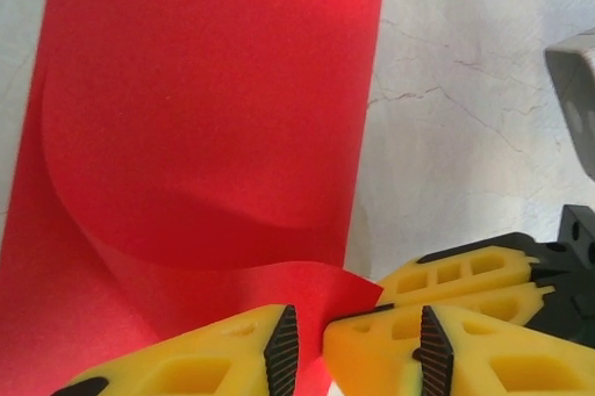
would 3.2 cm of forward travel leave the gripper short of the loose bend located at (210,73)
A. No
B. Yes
B
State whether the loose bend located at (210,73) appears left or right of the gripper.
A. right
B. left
B
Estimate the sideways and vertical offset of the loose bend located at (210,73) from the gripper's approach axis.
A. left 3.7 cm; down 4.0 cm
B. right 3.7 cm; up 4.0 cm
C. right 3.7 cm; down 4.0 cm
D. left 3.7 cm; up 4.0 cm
D
